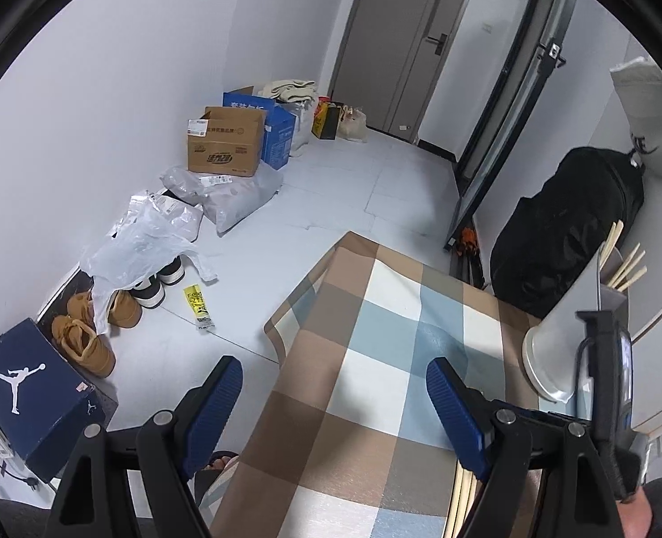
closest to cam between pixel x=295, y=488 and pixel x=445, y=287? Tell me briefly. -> The closer one is pixel x=295, y=488.
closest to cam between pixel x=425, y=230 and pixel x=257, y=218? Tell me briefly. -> The closer one is pixel x=257, y=218.
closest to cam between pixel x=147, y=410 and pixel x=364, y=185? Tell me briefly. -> The closer one is pixel x=147, y=410.
